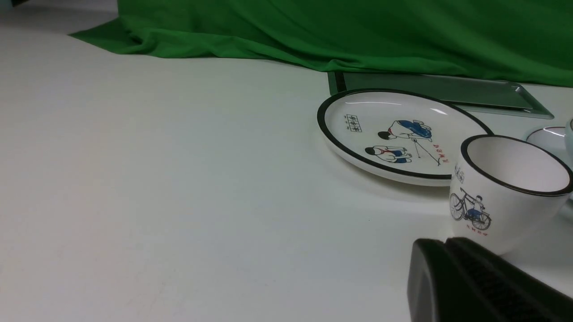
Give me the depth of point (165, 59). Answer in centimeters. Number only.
58.2
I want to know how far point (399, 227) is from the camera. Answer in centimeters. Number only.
33.6
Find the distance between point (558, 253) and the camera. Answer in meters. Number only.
0.326
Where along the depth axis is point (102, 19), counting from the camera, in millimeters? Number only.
693
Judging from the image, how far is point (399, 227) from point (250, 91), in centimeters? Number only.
27.7
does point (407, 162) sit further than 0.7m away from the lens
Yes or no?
no
